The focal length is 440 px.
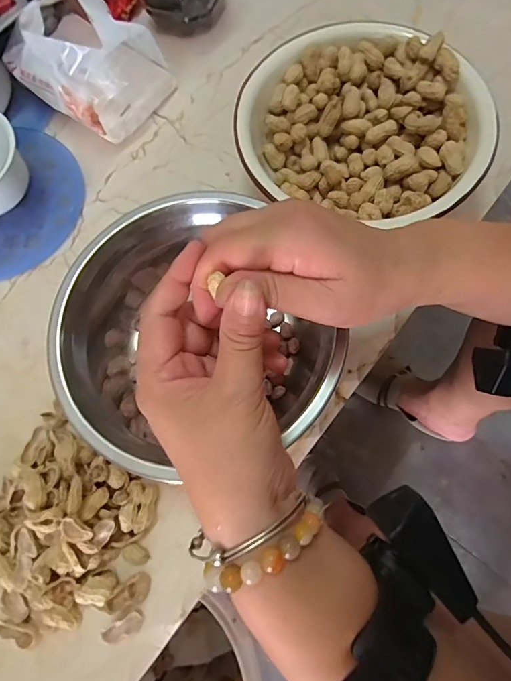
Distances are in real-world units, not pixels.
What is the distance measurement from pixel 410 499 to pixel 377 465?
0.516m

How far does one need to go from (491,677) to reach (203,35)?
56.6 centimetres

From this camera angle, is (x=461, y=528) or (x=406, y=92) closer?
(x=406, y=92)

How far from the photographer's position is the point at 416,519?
0.793 ft

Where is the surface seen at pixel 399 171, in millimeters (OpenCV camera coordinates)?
(110, -129, 323)

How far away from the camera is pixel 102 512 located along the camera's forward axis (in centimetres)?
30.8

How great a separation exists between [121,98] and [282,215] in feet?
0.902

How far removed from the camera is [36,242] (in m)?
0.391

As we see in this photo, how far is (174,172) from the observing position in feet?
1.310

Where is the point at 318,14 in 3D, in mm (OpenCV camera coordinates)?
(65, -339, 434)

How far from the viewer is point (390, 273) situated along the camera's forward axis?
0.211 metres

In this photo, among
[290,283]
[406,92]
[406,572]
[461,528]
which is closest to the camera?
[290,283]

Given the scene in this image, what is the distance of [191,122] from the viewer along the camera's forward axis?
41.2cm

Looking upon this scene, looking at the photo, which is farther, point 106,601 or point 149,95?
point 149,95

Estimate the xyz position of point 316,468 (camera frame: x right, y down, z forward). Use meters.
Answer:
(0.098, 0.204, 0.721)

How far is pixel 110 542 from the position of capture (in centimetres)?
31.4

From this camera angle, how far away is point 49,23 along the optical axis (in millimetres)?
420

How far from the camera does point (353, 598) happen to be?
21.8 centimetres

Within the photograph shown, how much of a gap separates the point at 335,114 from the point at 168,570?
366 mm

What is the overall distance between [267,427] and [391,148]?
0.827 ft

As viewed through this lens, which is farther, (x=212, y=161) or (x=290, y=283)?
(x=212, y=161)

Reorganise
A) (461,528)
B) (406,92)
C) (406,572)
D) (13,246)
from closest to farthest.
(406,572), (406,92), (13,246), (461,528)

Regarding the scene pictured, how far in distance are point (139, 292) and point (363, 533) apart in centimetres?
48.7
